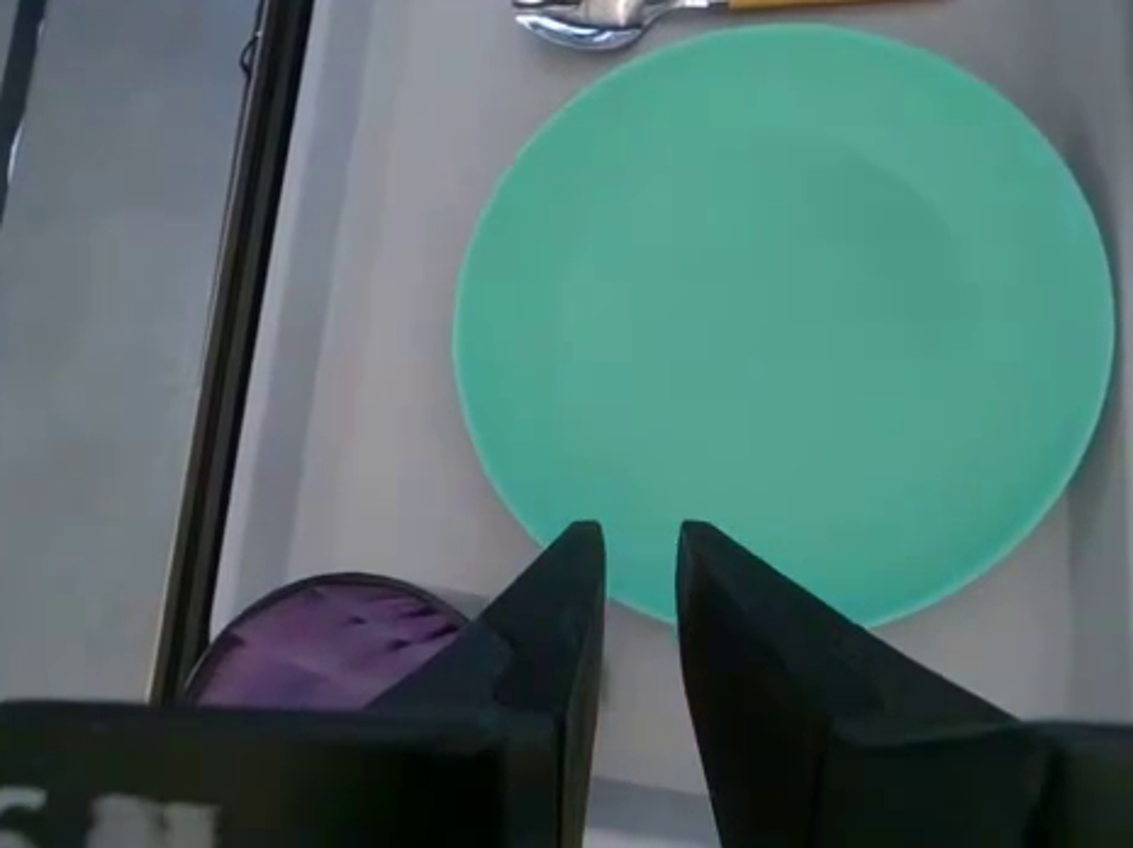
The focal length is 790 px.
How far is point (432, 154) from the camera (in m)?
0.381
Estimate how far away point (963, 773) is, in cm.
4.2
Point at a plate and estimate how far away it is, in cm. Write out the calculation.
Position in the image: (788, 327)
Endpoints: (457, 315), (1112, 331)
Span in pixels = √((1112 − 457)² + (331 − 315)²) = 655 px
Physical span ≈ 25.1 cm
Distance from the camera = focal length × physical span / span in pixels = 790 × 25.1 / 655 = 30.3 cm
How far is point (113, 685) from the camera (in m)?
1.344
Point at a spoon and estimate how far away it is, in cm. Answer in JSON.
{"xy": [593, 23], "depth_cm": 36.0}
